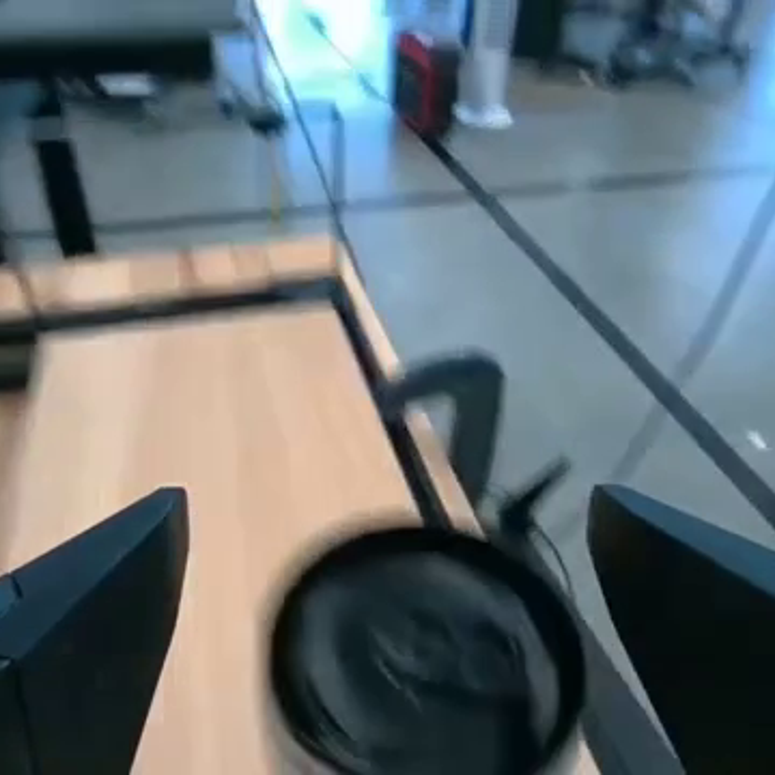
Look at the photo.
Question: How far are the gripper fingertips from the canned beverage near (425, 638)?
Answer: 2.9 cm.

